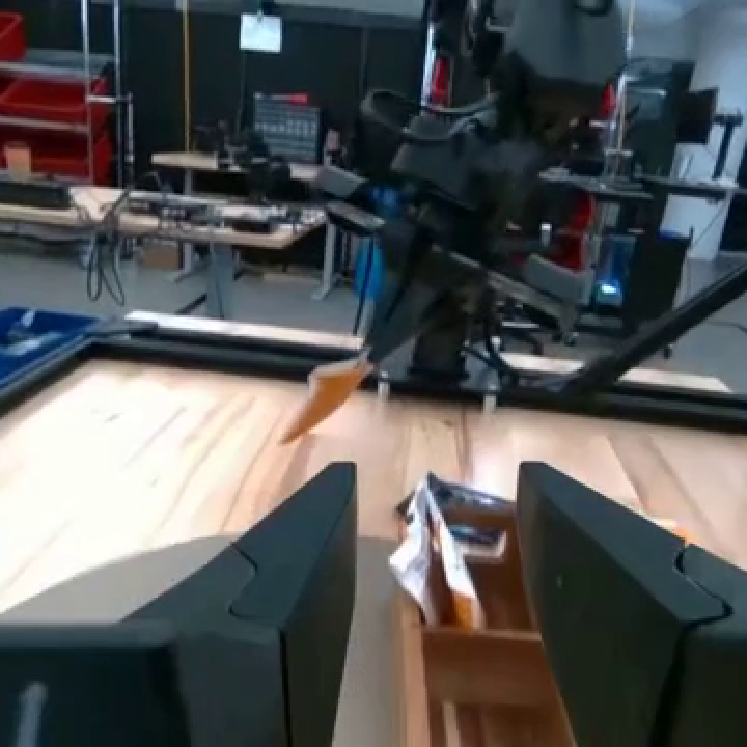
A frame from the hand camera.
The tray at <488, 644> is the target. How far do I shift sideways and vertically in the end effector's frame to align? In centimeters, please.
Right: 3.7 centimeters and down: 15.4 centimeters.
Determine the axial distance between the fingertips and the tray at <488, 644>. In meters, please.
0.140 meters.
